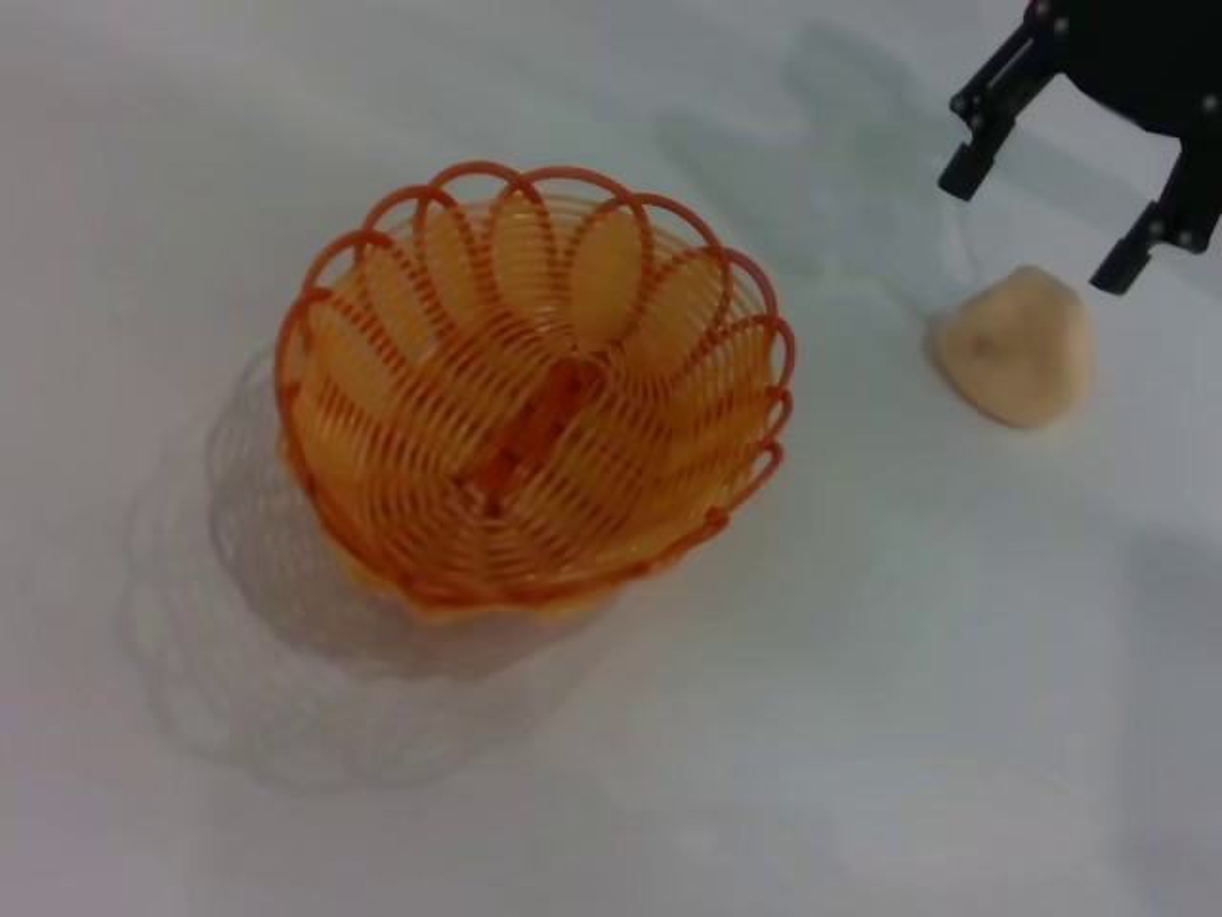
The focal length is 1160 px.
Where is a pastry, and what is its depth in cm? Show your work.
Location: (1014, 346)
Endpoints: (953, 391), (1088, 315)
Span in pixels = sqrt((1088 - 953)**2 + (391 - 315)**2) = 155 px
Real span ~ 5.5 cm
Depth = focal length * real span / span in pixels = 1160 * 5.5 / 155 = 41.2 cm
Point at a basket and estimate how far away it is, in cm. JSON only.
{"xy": [535, 392], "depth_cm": 35.5}
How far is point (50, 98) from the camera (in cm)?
38.5
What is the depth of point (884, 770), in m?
0.322
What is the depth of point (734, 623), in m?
0.338
